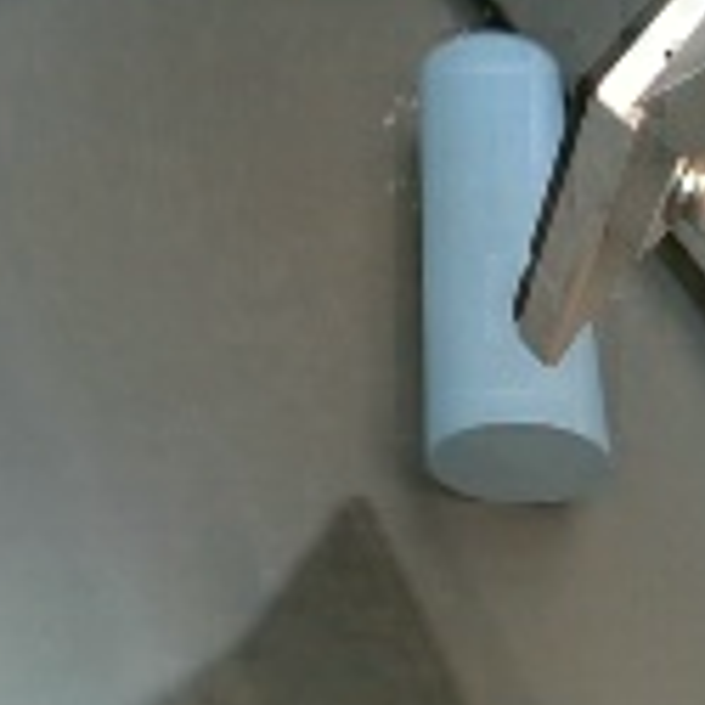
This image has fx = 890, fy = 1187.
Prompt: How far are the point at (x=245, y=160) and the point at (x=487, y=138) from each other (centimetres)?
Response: Just about 7.4 centimetres.

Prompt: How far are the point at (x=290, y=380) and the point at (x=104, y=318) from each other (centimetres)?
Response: Just about 5.2 centimetres.

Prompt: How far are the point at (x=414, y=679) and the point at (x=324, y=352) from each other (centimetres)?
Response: Just about 8.7 centimetres.

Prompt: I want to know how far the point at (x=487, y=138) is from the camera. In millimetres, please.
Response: About 239 millimetres from the camera.

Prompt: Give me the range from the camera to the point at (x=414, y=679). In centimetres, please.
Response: It's 16.7 centimetres away.

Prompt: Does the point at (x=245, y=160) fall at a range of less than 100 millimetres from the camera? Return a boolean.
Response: False

